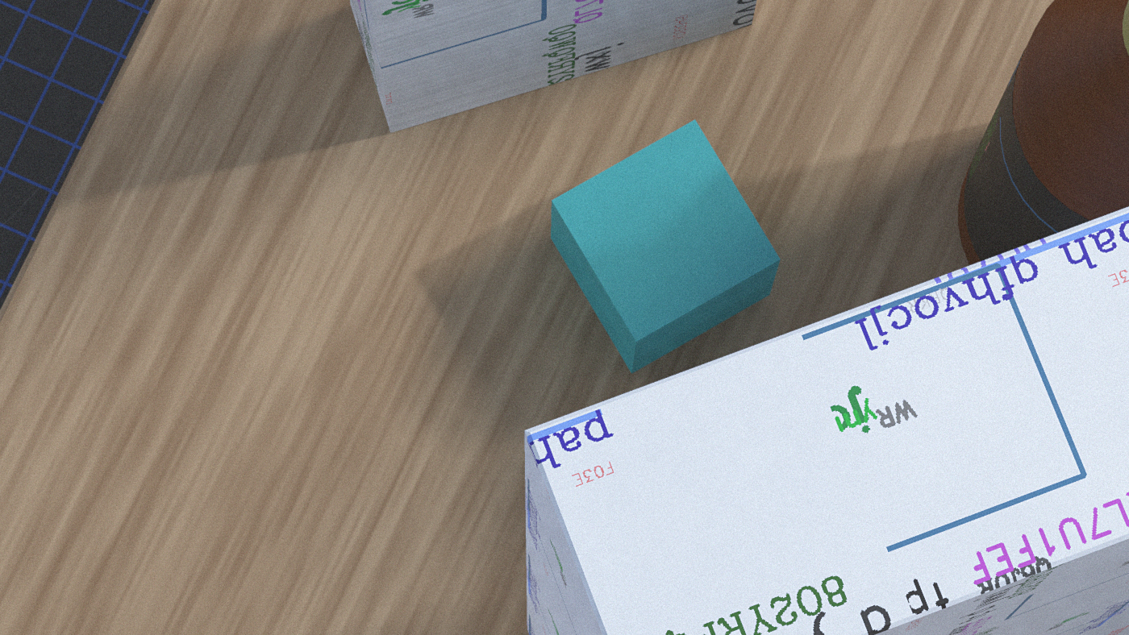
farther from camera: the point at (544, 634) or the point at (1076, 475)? point at (544, 634)
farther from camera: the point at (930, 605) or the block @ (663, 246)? block @ (663, 246)
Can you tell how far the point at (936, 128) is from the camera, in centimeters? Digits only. 98.1
